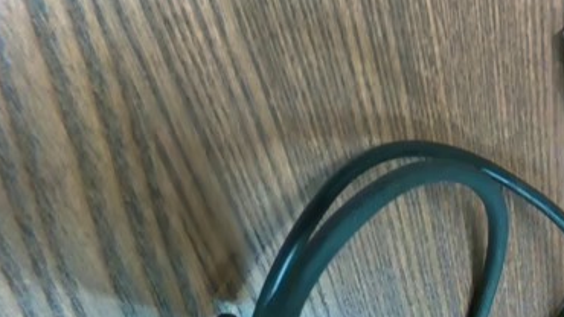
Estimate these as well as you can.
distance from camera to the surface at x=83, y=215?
about 3.3 inches
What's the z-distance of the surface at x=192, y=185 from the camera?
about 3.6 inches
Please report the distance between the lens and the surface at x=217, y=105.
about 3.5 inches
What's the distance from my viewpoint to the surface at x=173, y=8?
about 3.1 inches
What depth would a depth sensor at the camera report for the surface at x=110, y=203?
about 3.4 inches
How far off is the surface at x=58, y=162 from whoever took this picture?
about 3.2 inches
